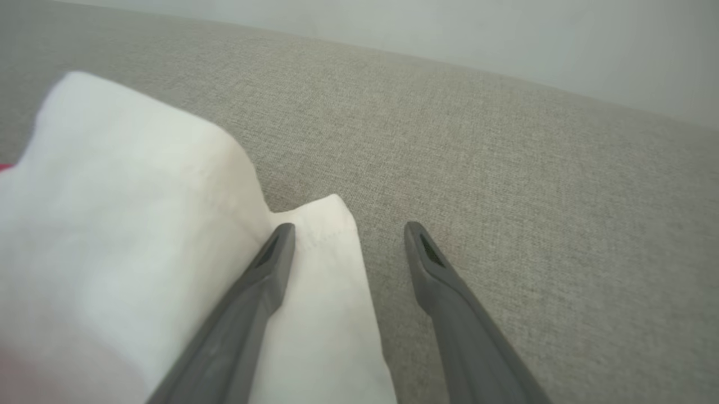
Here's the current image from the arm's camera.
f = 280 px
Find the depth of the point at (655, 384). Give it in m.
It's roughly 0.085 m from the lens.
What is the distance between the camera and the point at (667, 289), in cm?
Around 10.1 cm.
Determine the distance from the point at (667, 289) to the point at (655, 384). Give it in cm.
It's about 3.8 cm.
